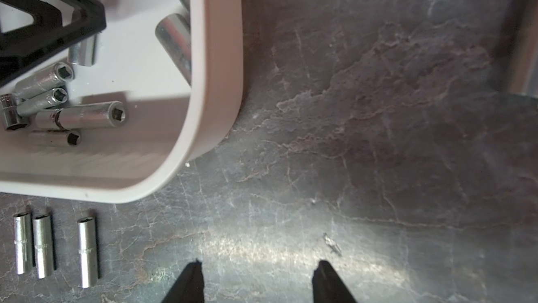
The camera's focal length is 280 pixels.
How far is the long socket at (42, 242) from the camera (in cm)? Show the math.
True size: about 4.7 cm
Edge pixels: (41, 216), (45, 277)
Size in pixels = sqrt((45 - 41)^2 + (277 - 216)^2) = 61 px
Distance = focal length * true size / size in pixels = 280 * 4.7 / 61 = 21.6 cm
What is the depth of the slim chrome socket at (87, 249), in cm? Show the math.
True size: about 4.9 cm
Edge pixels: (86, 217), (90, 286)
Size in pixels = sqrt((90 - 86)^2 + (286 - 217)^2) = 69 px
Distance = focal length * true size / size in pixels = 280 * 4.9 / 69 = 19.9 cm
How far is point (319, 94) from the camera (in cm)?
14.7
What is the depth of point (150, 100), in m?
0.184
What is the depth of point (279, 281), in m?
0.160
